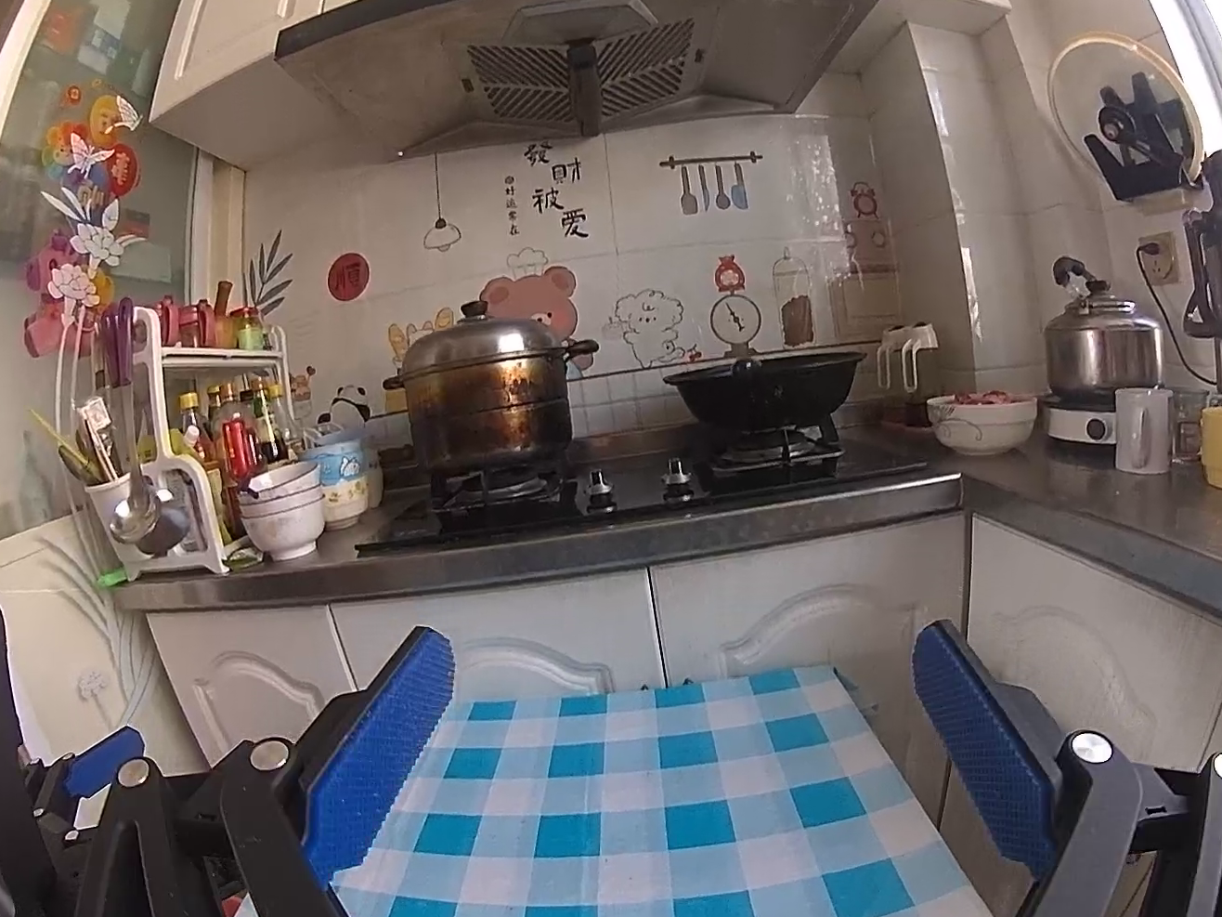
The estimated length of the black wok at (x=795, y=389) is 25.1 centimeters.
Between the blue-and-white checked cloth at (x=712, y=871) and the steel pot at (x=486, y=386), the one closer to the camera is the blue-and-white checked cloth.
The Euclidean distance from the blue-and-white checked cloth at (x=712, y=871) to the black wok at (x=795, y=389) measures 60.8 centimeters.
